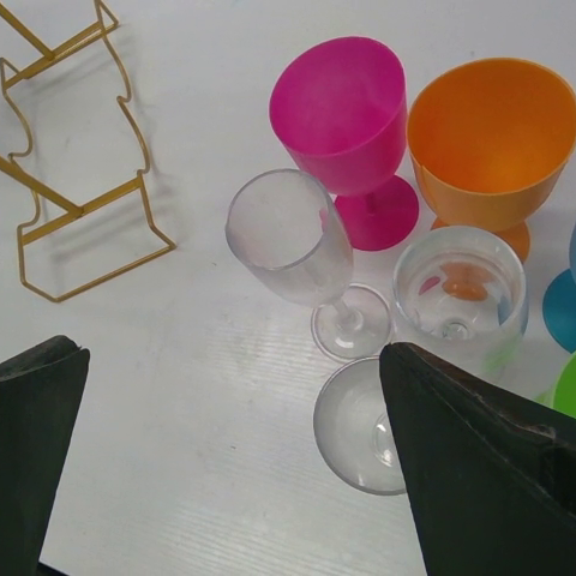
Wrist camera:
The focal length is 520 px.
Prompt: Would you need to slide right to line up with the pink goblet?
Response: yes

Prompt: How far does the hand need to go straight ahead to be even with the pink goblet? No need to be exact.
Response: I'd say 25 cm.

